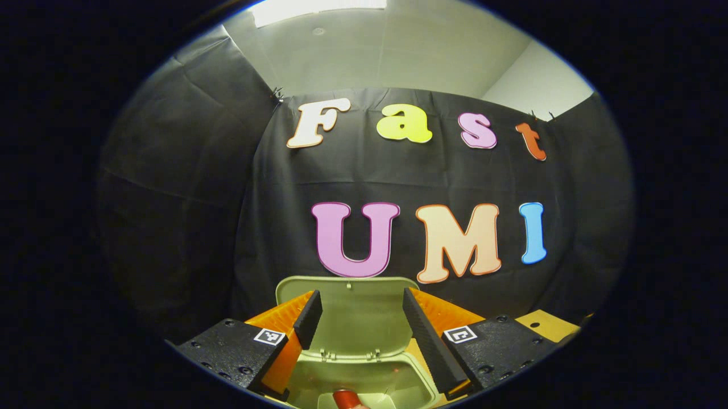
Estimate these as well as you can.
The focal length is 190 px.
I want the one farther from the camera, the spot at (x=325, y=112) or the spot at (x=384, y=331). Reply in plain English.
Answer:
The spot at (x=325, y=112), it's more distant.
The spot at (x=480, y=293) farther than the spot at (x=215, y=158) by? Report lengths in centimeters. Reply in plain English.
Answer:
7.6 centimetres more distance.
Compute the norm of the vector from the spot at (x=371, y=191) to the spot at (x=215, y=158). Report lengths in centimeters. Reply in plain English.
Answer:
Just about 57.2 centimetres.
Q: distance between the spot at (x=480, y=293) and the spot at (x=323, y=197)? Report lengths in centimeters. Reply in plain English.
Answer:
They're about 73.1 centimetres apart.
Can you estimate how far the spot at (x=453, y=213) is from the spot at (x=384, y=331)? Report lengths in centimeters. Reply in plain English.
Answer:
Around 52.2 centimetres.
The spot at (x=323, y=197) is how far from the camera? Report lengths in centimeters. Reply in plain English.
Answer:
I'd estimate 64.7 centimetres.
